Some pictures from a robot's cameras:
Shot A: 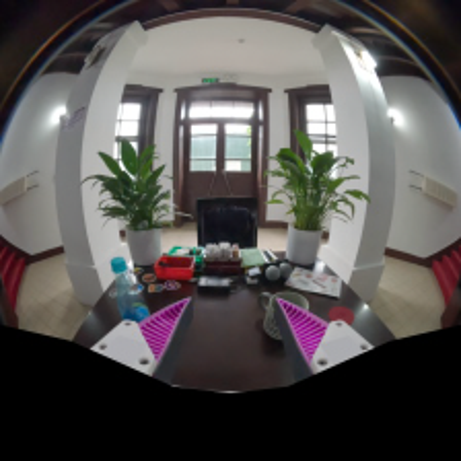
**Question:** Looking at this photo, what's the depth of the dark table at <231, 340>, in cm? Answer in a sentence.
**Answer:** Relative to the camera, the dark table at <231, 340> sits at a depth of 38 cm.

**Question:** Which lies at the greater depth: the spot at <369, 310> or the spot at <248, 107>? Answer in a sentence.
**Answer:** Depth comparison of the spot at <369, 310> and the spot at <248, 107>: the farther is the spot at <248, 107>.

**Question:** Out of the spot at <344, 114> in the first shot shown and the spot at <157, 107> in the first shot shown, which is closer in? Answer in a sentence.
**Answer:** In the comparison between the spot at <344, 114> in the first shot shown and the spot at <157, 107> in the first shot shown, the closer to the camera is the spot at <344, 114> in the first shot shown.

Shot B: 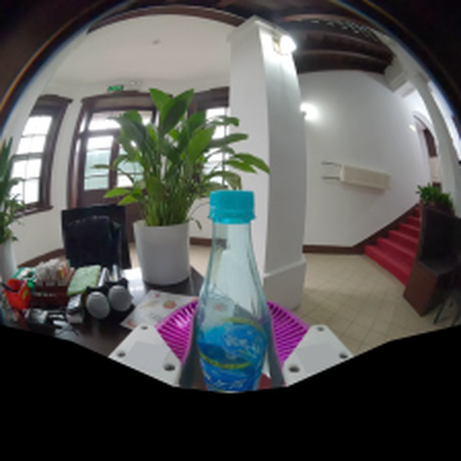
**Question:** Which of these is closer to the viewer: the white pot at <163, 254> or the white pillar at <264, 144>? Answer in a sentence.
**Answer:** Between the white pot at <163, 254> and the white pillar at <264, 144>, the one that comes first in depth is the white pot.

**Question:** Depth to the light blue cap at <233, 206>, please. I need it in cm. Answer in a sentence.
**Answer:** The light blue cap at <233, 206> lies at roughly 10 cm from the camera.

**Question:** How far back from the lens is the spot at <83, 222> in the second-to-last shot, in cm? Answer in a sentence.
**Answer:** Looking through the camera, the spot at <83, 222> in the second-to-last shot is about 98 cm away.

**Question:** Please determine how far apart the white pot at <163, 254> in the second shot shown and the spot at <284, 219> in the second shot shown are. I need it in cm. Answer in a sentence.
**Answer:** The white pot at <163, 254> in the second shot shown and the spot at <284, 219> in the second shot shown sit about 88 cm from each other.

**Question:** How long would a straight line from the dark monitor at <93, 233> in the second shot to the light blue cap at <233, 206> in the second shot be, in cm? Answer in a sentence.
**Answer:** The direct distance between the dark monitor at <93, 233> in the second shot and the light blue cap at <233, 206> in the second shot works out to 88 cm.

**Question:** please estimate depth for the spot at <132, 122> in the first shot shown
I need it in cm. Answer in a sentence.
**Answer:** The spot at <132, 122> in the first shot shown sits 288 cm from the camera.

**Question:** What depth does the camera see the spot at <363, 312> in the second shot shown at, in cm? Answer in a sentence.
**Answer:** Looking through the camera, the spot at <363, 312> in the second shot shown is about 111 cm away.

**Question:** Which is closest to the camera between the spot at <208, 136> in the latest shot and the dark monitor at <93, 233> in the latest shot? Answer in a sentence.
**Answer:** Between the spot at <208, 136> in the latest shot and the dark monitor at <93, 233> in the latest shot, the lens is nearest to the spot at <208, 136> in the latest shot.

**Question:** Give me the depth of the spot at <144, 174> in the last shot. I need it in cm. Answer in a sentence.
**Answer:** The camera sees the spot at <144, 174> in the last shot at a depth of 42 cm.

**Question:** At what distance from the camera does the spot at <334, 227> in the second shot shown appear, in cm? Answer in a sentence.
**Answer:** The camera is separated from the spot at <334, 227> in the second shot shown by 277 cm.

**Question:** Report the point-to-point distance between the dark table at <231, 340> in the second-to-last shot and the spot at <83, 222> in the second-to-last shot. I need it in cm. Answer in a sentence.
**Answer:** The actual distance between the dark table at <231, 340> in the second-to-last shot and the spot at <83, 222> in the second-to-last shot is close to 128 cm.

